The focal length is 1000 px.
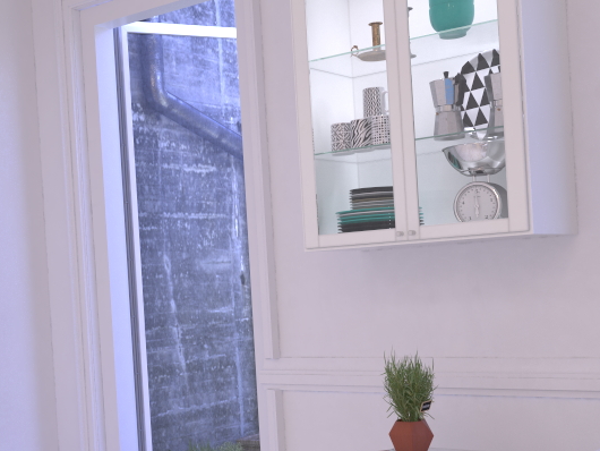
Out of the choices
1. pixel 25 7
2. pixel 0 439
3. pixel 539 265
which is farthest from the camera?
pixel 25 7

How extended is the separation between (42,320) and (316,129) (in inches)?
78.7

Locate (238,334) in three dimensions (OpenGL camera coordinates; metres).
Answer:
(-0.32, -0.56, -5.12)

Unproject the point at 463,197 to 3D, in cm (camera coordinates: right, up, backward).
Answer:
(51, 8, -320)

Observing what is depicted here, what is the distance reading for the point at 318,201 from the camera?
3.50m

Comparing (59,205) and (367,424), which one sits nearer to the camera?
(367,424)

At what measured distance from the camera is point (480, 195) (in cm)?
317

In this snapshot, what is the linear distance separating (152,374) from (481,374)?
1.89 meters

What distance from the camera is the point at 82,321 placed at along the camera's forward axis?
15.4 feet

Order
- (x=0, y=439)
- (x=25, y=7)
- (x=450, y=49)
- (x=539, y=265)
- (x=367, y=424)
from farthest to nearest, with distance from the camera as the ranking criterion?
1. (x=25, y=7)
2. (x=0, y=439)
3. (x=367, y=424)
4. (x=539, y=265)
5. (x=450, y=49)

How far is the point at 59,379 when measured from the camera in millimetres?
4806

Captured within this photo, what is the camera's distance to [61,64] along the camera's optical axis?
4749mm

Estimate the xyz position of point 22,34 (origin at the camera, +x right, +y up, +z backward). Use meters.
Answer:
(-1.35, 0.93, -4.85)

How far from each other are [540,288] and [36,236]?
249cm

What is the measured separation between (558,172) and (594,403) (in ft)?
2.52

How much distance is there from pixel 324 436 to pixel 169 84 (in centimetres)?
202

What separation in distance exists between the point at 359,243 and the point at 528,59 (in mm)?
783

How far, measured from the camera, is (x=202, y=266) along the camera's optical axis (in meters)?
5.04

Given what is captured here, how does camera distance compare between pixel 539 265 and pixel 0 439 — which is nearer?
pixel 539 265

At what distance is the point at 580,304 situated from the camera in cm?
339

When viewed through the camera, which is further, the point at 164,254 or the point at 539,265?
the point at 164,254

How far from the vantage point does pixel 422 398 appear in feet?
10.5

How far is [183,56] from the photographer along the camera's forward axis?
508 cm
